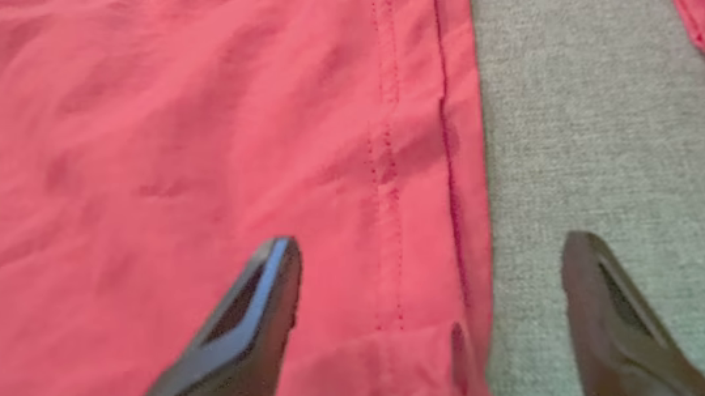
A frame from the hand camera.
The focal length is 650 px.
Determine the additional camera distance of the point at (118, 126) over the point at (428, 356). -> by 7.3 centimeters
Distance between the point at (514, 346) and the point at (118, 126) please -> ~12.2 centimeters
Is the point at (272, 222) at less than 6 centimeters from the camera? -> no
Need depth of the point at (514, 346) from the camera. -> The camera is 11.7 centimeters from the point at (514, 346).
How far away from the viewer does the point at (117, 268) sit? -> Around 15.6 centimeters.
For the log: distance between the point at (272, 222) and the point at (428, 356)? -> Around 5.4 centimeters.
